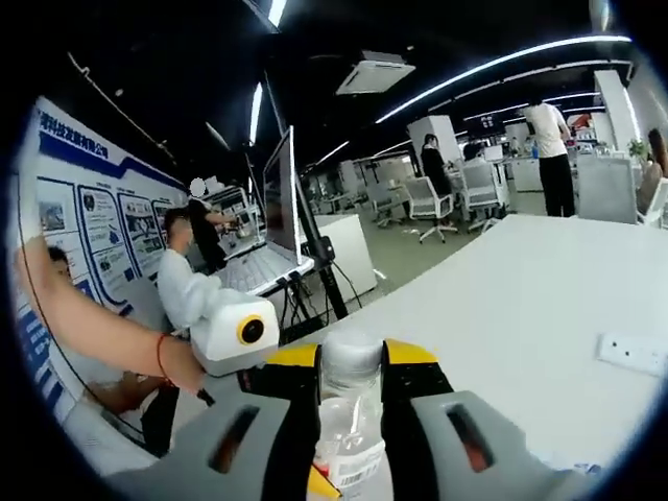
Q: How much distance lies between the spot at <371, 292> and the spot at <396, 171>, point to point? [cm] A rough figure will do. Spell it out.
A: three hundred eighty-six centimetres
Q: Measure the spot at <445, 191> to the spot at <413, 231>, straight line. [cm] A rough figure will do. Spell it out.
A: ninety-five centimetres
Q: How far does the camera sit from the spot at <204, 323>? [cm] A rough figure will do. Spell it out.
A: fourteen centimetres
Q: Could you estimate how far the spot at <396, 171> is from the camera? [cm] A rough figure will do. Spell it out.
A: five hundred five centimetres
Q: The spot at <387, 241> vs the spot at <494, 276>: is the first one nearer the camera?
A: no
